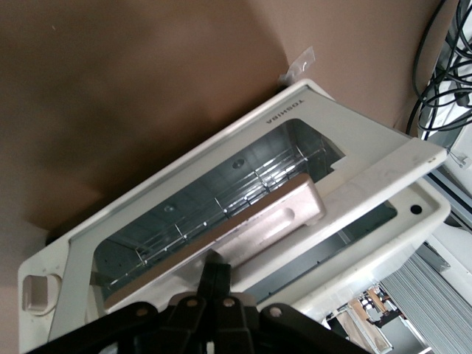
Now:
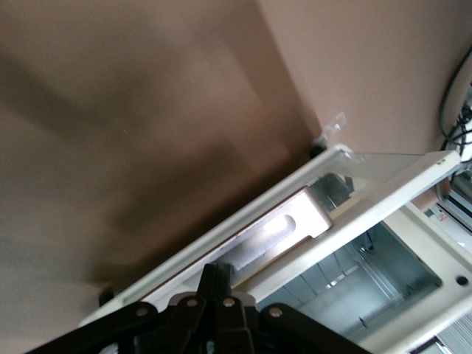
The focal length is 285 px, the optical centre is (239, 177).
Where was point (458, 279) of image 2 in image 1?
[412, 208]
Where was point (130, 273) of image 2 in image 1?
[81, 216]
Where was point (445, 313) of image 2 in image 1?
[396, 240]
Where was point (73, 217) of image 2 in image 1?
[0, 137]
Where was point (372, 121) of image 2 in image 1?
[343, 65]
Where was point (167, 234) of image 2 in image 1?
[119, 172]
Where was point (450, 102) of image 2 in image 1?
[424, 57]
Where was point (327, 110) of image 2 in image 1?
[295, 43]
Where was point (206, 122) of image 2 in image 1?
[156, 35]
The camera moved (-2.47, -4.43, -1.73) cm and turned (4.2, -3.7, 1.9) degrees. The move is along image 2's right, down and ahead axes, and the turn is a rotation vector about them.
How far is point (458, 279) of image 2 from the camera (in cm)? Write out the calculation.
Match in image 1: (412, 208)
Lens distortion: small
Corrected for the turn = (412, 208) rotated by (-4.2, 3.7, -1.9) degrees = (442, 225)
Disparity in y = 225 - 279 = -54 px
Pixels from centre = 225 - 177 = 48 px
Depth = (focal length * move down - pixels from centre * move ahead) / disparity = (285 * (-4.43) - 48 * (-1.73)) / (-54) = (-1262.55 - (-83.04)) / (-54) = -1179.51 / (-54) = 21.8 cm
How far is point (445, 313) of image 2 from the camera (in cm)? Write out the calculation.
Match in image 1: (396, 240)
Lens distortion: small
Corrected for the turn = (396, 240) rotated by (-4.2, 3.7, -1.9) degrees = (427, 259)
Disparity in y = 259 - 313 = -54 px
Pixels from centre = 259 - 177 = 82 px
Depth = (focal length * move down - pixels from centre * move ahead) / disparity = (285 * (-4.43) - 82 * (-1.73)) / (-54) = (-1262.55 - (-141.86)) / (-54) = -1120.69 / (-54) = 20.8 cm
